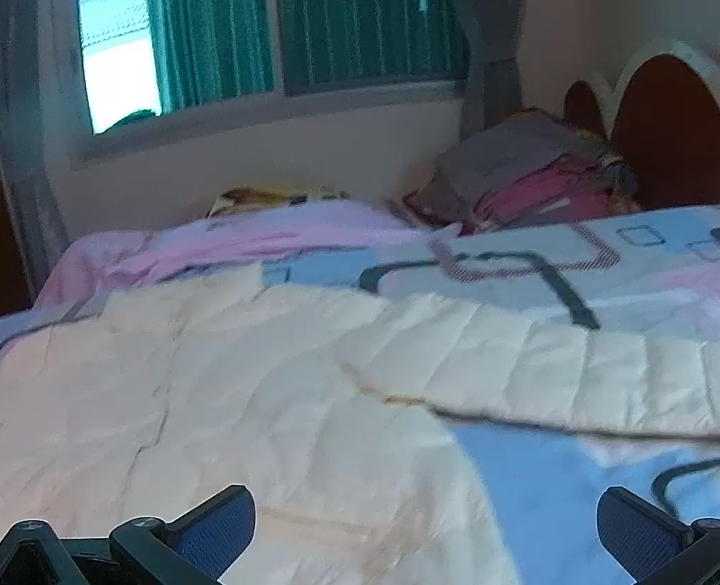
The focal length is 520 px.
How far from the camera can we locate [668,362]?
39.9cm

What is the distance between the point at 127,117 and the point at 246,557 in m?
1.984

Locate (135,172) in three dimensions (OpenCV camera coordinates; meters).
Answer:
(-0.871, -0.478, 1.858)

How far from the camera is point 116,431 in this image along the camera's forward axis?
41.6 cm

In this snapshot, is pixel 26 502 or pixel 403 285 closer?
pixel 26 502

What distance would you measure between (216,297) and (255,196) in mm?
1176

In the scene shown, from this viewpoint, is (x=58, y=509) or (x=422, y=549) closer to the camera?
(x=422, y=549)

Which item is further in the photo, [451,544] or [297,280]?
[297,280]

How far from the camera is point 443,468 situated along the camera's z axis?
314 mm

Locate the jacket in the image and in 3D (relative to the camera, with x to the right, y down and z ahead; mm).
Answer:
(205,400), at (-138, 91, 442)

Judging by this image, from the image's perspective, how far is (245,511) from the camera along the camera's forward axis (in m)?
0.119

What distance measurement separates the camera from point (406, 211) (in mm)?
1826

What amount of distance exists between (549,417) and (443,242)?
41.9cm

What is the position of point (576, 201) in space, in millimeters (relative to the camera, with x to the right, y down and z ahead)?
(602, -273, 1381)

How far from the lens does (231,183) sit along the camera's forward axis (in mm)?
1930

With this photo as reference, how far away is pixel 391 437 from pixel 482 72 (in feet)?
5.937

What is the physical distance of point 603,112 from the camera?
64.49 inches

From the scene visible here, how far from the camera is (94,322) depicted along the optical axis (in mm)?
587
